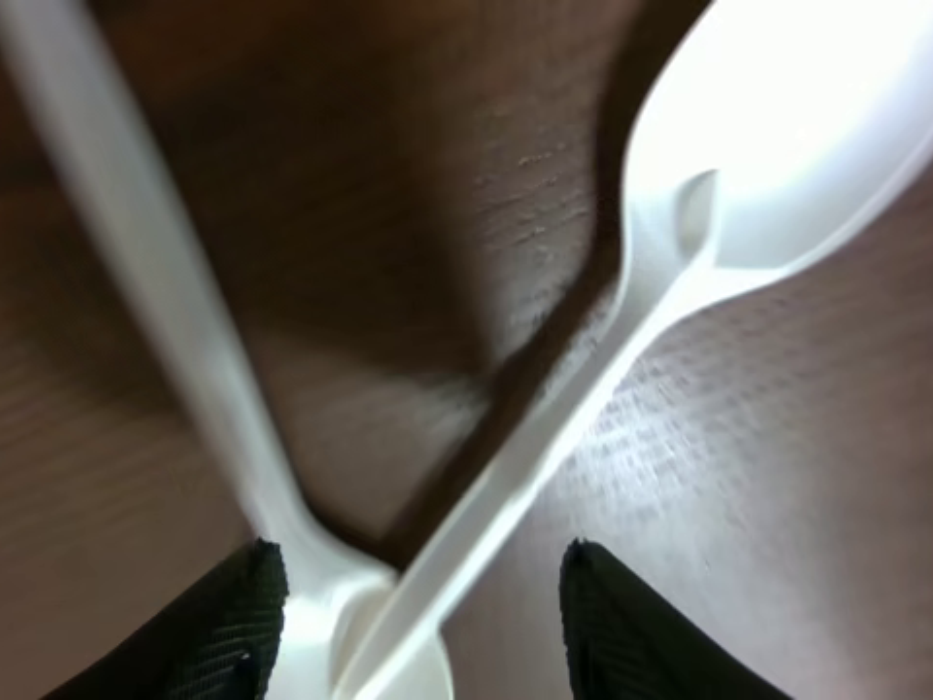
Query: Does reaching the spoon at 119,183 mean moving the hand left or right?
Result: Left, that's it.
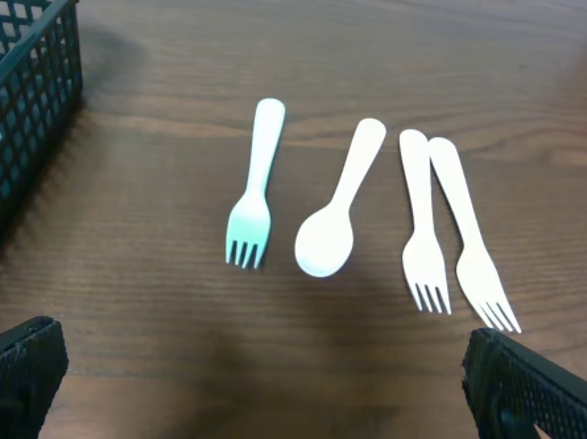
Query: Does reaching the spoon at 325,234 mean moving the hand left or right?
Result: Right, that's it.
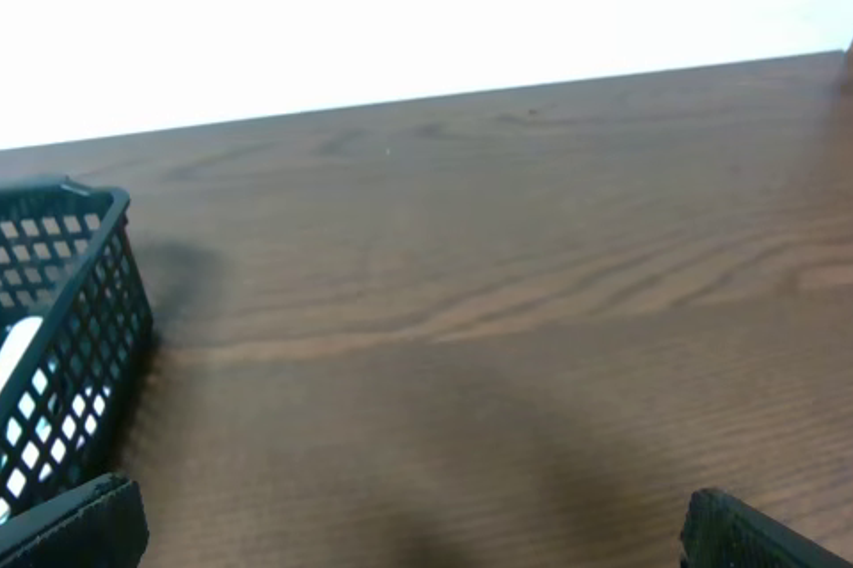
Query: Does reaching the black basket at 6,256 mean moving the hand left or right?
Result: Left, that's it.
